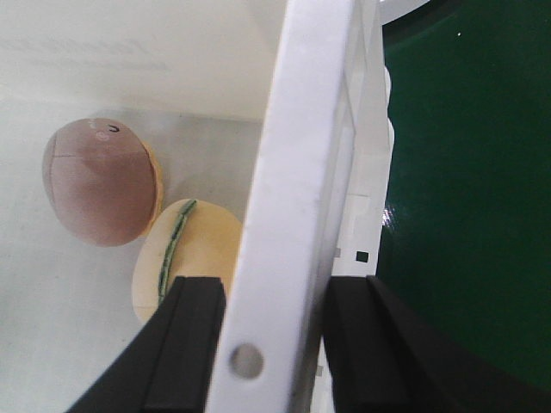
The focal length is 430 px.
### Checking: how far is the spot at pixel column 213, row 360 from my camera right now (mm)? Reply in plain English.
The distance between the lens and the spot at pixel column 213, row 360 is 77 millimetres.

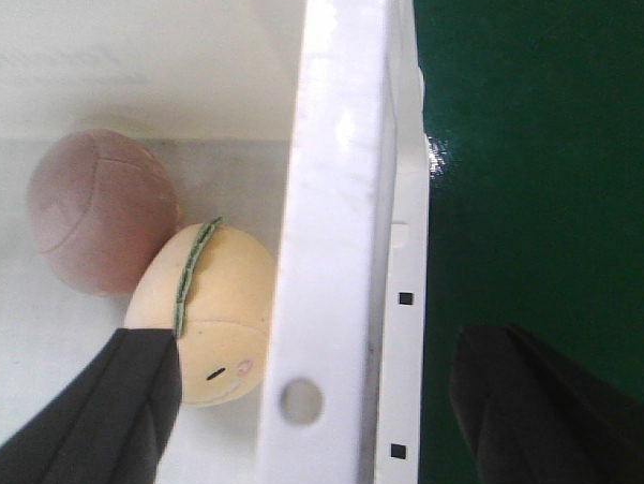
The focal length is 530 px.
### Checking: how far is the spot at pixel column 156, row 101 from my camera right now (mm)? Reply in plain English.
The distance between the lens and the spot at pixel column 156, row 101 is 290 millimetres.

